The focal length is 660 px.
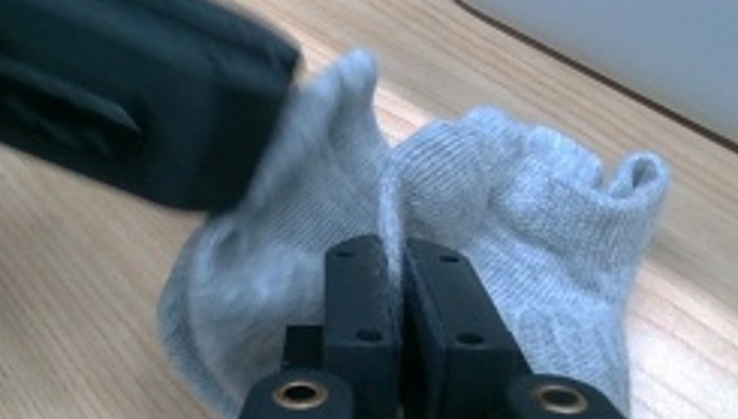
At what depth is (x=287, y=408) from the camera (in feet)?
0.20

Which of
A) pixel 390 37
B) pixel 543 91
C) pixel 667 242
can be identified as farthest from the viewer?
pixel 390 37

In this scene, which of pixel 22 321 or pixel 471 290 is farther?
pixel 22 321

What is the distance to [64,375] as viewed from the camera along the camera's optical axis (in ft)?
0.47

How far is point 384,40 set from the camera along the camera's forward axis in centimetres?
21.4

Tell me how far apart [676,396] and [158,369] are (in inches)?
4.32

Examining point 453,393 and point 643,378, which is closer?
point 453,393

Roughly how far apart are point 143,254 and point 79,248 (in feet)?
0.06

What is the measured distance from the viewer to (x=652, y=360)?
0.453ft

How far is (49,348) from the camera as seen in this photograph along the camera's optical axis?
0.481 ft

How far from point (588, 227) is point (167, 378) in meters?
0.09

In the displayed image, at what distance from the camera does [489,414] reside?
0.07 meters

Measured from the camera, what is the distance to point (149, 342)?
0.15 m

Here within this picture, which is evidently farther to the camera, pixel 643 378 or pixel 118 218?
pixel 118 218

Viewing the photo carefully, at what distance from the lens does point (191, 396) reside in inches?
5.40

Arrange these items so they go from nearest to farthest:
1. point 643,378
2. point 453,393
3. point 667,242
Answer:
point 453,393 → point 643,378 → point 667,242

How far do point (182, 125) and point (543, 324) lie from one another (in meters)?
0.07

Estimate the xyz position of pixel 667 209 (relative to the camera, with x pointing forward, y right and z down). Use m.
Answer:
(0.164, 0.073, 0.000)

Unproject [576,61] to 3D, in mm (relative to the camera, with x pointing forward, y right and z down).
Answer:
(198, 60, -42)

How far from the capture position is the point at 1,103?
9.1 centimetres

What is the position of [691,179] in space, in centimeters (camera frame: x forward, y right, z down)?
(17.0, 8.1, -0.7)

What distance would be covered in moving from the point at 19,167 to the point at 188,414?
0.10 meters

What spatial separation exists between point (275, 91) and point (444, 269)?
0.03 metres
